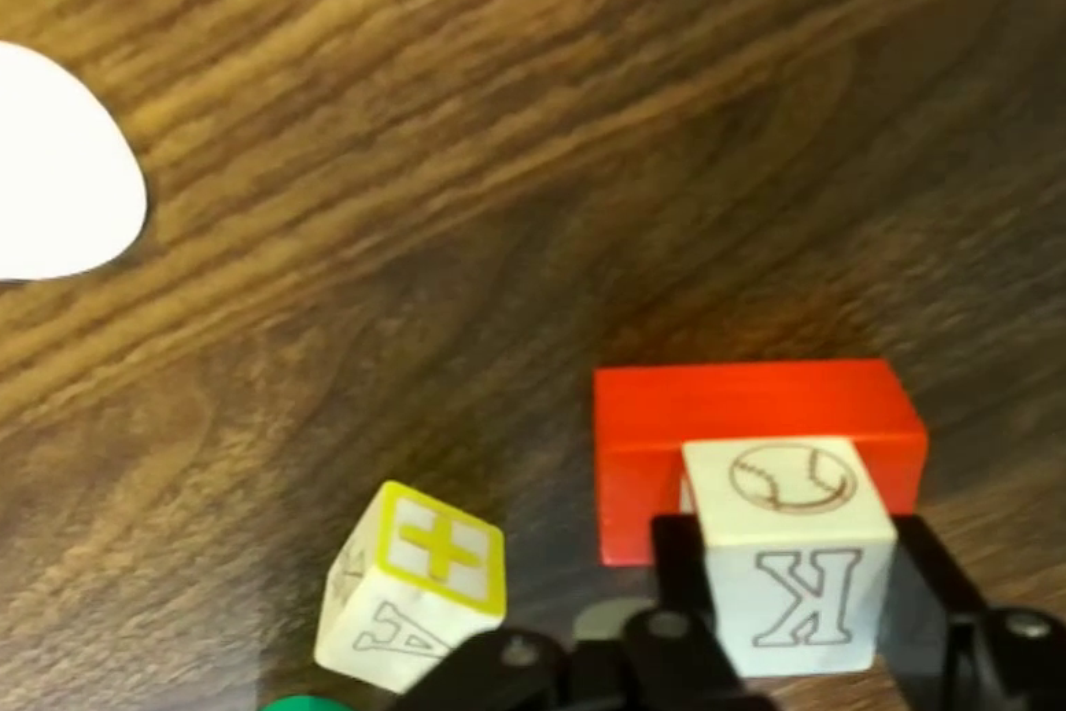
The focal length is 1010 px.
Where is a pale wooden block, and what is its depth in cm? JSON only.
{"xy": [779, 493], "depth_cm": 16.4}
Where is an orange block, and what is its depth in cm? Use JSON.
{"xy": [670, 404], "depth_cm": 18.9}
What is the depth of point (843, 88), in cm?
17.1
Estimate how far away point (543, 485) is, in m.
0.22
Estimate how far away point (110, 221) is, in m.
0.17
